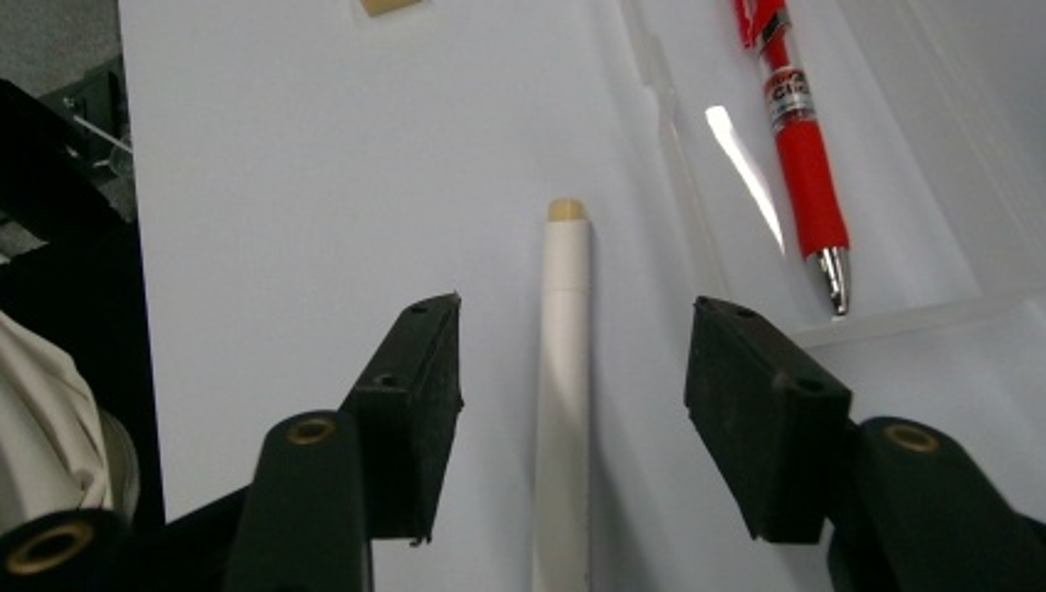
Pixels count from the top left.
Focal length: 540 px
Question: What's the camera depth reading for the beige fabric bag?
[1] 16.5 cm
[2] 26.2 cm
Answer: [2] 26.2 cm

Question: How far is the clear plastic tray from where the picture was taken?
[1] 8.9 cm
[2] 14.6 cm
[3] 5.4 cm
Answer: [2] 14.6 cm

